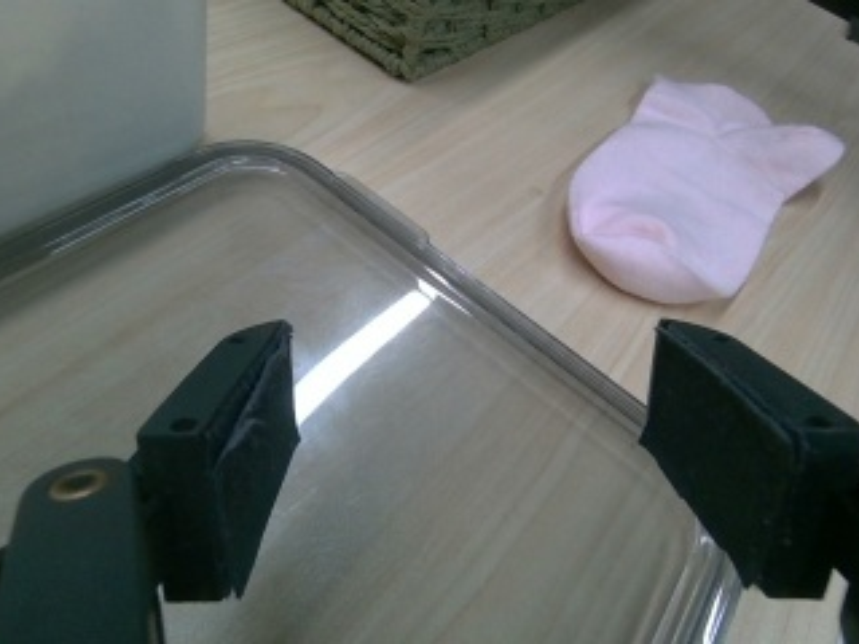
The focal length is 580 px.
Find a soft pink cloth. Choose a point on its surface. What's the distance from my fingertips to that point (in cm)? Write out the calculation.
Where the fingertips would meet: pixel (466, 360), depth ≈ 11.4 cm
Soft pink cloth: pixel (685, 181), depth ≈ 26.4 cm
Forward = object depth - fingertip depth = 26.4 - 11.4 = 15.0 cm
Right of the fingertips ≈ 11.2 cm
Down from the fingertips ≈ -7.2 cm
Straight-line distance = sqrt(forward^2 + right^2 + down^2) = sqrt(15.0^2 + 11.2^2 + (-7.2)^2) = 20.1 cm
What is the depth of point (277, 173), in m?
0.204
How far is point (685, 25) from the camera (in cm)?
36.6
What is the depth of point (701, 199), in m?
0.257
